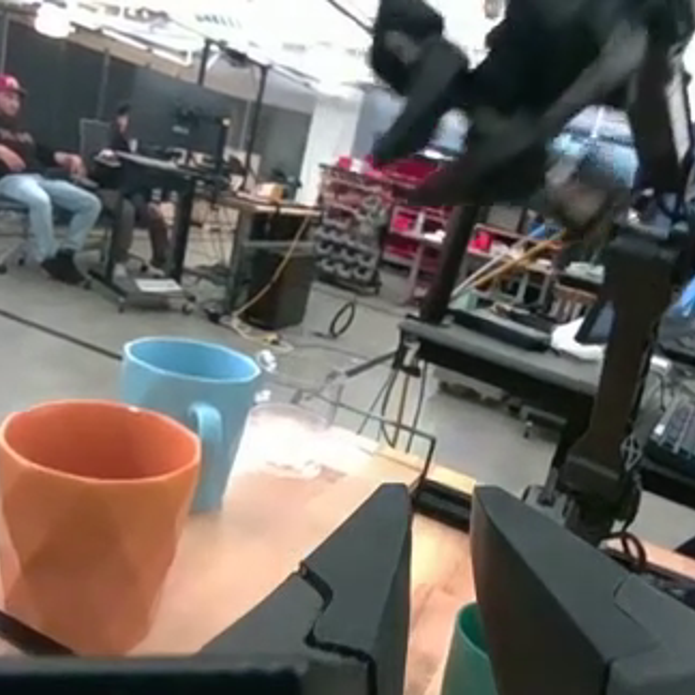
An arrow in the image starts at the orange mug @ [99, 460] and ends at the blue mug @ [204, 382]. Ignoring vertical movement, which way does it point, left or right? right
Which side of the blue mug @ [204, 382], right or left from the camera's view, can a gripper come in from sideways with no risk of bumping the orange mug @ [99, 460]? right
